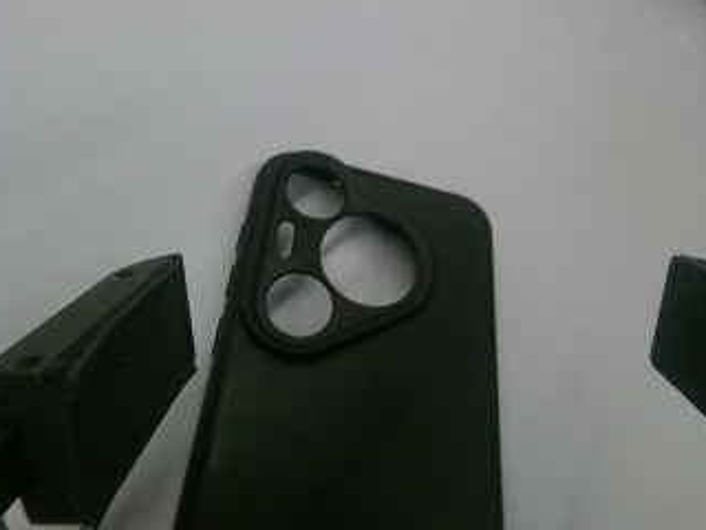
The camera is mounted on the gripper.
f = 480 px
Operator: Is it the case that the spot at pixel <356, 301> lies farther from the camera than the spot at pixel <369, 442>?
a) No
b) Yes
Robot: b) Yes
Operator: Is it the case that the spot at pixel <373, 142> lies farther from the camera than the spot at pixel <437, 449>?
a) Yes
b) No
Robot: a) Yes
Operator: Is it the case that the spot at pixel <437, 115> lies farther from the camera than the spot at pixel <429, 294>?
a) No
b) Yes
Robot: b) Yes
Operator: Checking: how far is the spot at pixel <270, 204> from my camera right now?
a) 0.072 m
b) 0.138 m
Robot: b) 0.138 m
